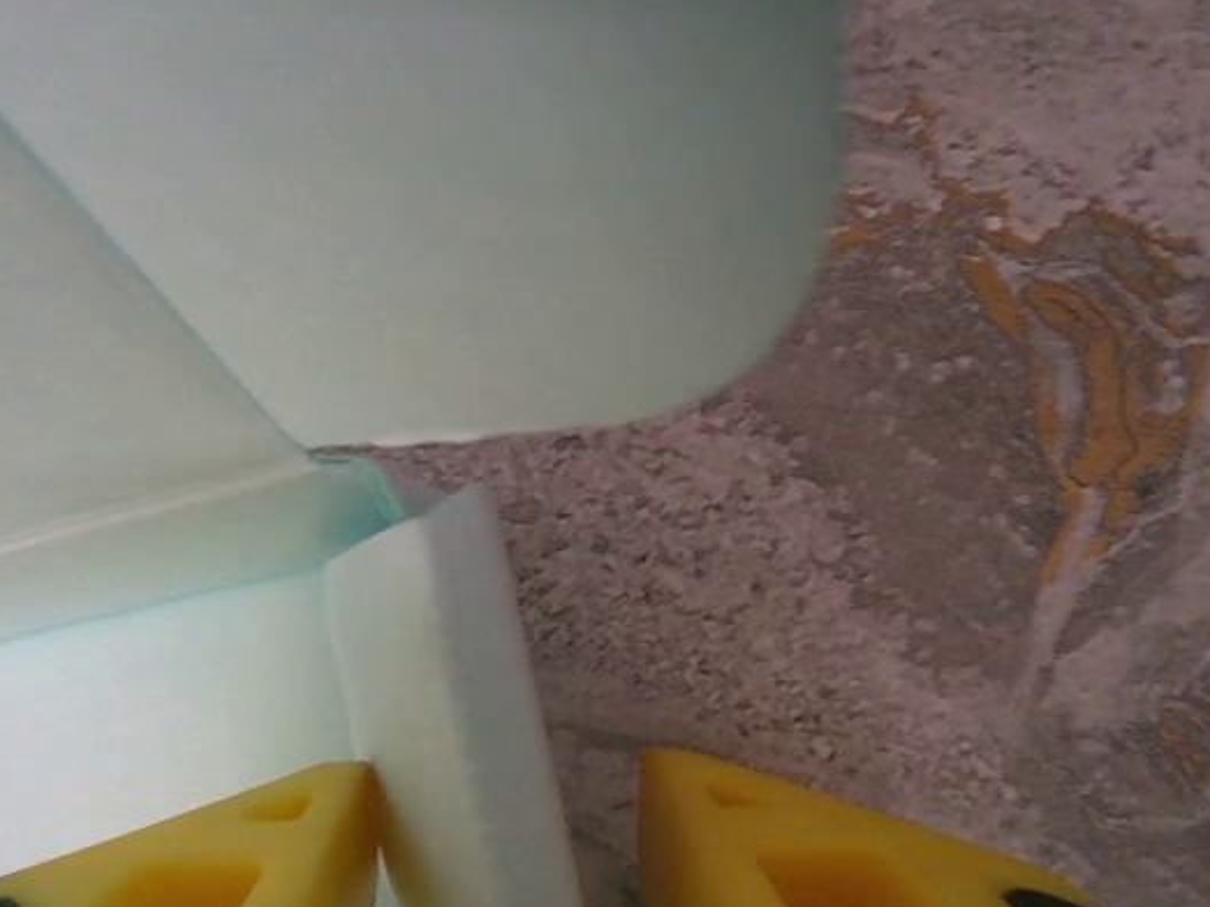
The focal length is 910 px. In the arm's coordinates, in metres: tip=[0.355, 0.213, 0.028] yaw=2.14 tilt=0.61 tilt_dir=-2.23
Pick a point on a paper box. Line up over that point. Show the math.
Paper box: at (156, 202)
Spot straight below the gripper: (510, 801)
Offset right in the image ≈ -0.047 m
Offset up in the image ≈ 0.073 m
Image right, in the arm's axes = (cos(yaw), sin(yaw)) = (cos(2.14), sin(2.14)) = (-0.539, 0.842)
Image up, in the arm's axes = (-sin(yaw), cos(yaw)) = (-0.842, -0.539)
Move = offset right * image right + offset up * image up = -0.047 * (-0.539, 0.842) + 0.073 * (-0.842, -0.539) = (-0.036, -0.079) m
New position = tip + move = (0.355, 0.213) + (-0.036, -0.079) = (0.319, 0.134) m
Distance to move = sqrt((-0.036)^2 + (-0.079)^2) = 0.087 m
Lined up to begin with (within 0.02 m)? 0.087 >= 0.02, so no
